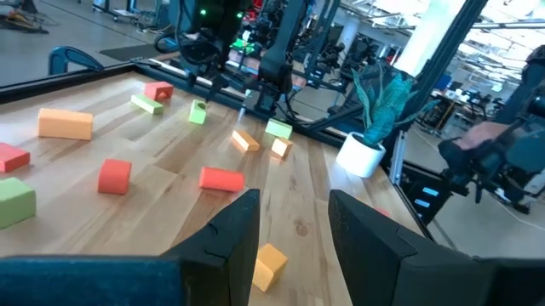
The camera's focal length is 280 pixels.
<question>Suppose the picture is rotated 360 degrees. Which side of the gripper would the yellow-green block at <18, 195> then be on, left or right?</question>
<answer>Left</answer>
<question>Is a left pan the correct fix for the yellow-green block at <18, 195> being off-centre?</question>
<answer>Yes</answer>
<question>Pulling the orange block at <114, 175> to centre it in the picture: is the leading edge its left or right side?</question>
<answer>Right</answer>
